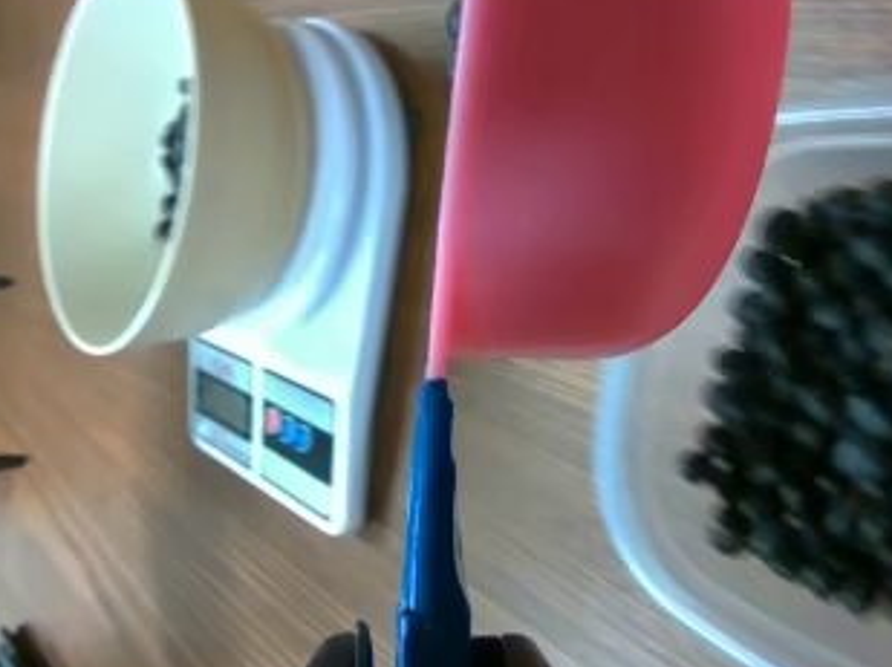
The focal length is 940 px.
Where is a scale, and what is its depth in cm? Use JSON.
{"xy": [281, 365], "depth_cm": 43.0}
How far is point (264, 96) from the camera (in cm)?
35.2
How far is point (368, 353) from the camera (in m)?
0.391
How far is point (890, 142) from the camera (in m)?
0.179
